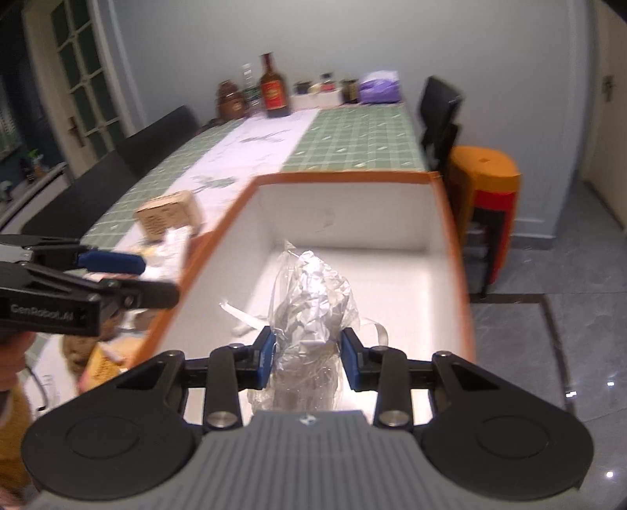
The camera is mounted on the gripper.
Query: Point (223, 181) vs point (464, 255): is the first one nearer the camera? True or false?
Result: true
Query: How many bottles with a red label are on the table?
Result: There is one bottle with a red label.
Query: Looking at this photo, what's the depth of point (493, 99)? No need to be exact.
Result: 87 cm
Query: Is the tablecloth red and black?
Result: No, the tablecloth is green and white.
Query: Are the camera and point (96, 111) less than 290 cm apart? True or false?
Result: true
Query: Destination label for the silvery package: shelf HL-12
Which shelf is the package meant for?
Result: Shelf HL-12
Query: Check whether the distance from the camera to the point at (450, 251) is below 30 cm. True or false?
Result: true
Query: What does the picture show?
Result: A gripper holds a clear plastic bag with something shiny and silver in it over an open white box with an orange-brown rim, beside a long dining table.
